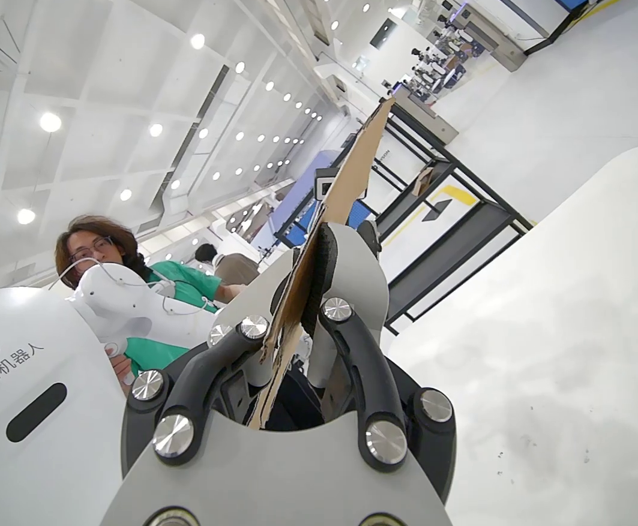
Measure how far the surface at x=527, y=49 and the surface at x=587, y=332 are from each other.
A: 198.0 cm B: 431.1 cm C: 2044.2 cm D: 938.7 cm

B: 431.1 cm

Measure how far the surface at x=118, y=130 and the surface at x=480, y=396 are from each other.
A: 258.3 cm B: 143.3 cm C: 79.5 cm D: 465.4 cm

D: 465.4 cm

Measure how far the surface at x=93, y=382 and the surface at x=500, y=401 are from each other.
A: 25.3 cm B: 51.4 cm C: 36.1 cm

B: 51.4 cm

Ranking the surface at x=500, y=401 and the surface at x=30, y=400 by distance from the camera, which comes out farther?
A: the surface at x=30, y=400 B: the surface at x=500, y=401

B: the surface at x=500, y=401

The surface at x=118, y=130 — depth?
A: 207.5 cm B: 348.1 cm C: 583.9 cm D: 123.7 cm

B: 348.1 cm

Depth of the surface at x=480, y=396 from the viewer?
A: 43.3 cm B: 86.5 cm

A: 43.3 cm

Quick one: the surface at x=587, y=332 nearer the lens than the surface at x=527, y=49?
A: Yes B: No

A: Yes

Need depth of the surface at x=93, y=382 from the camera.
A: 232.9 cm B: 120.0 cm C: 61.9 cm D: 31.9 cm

D: 31.9 cm

